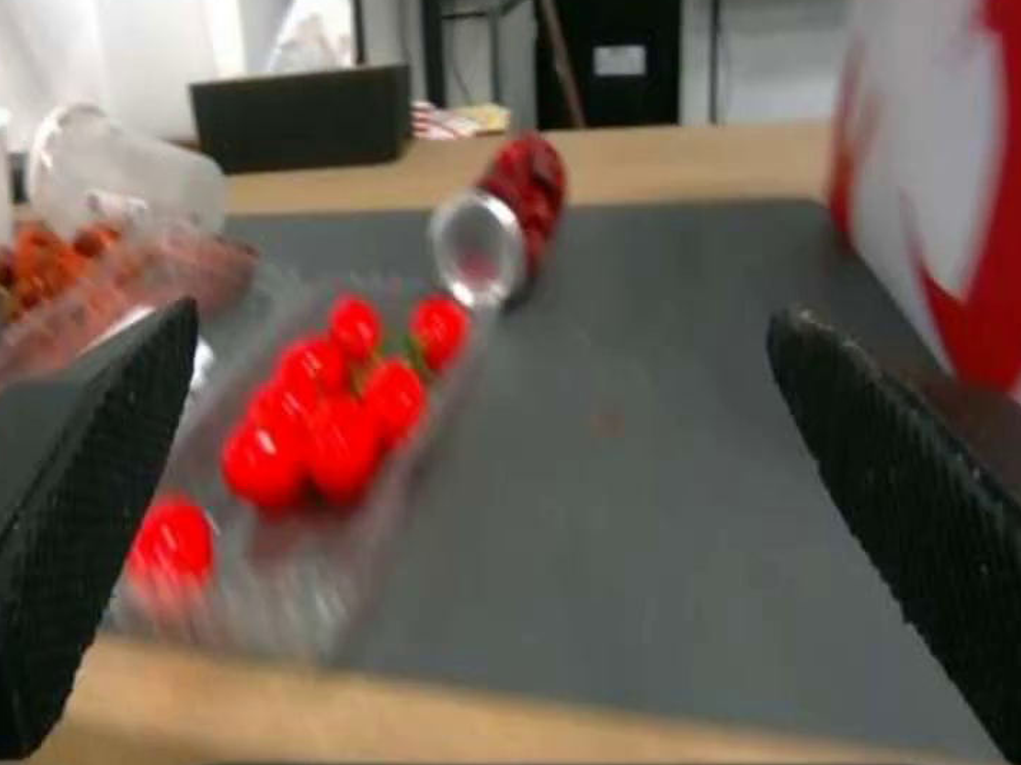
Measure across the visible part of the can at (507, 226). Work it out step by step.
Real size ≈ 5.8 cm
Edges: (471, 188), (543, 264)
Size in the image = √((543 − 471)² + (264 − 188)²) = 105 px
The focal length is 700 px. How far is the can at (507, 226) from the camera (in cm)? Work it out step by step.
Distance = focal length × real size ÷ size in the image = 700 × 5.8 ÷ 105 = 38.7 cm
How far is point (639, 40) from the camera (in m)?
2.598
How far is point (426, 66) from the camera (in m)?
1.465
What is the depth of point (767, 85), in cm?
254.2
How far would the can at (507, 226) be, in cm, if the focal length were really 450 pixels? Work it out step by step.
Distance = focal length × real size ÷ size in the image = 450 × 5.8 ÷ 105 = 24.9 cm
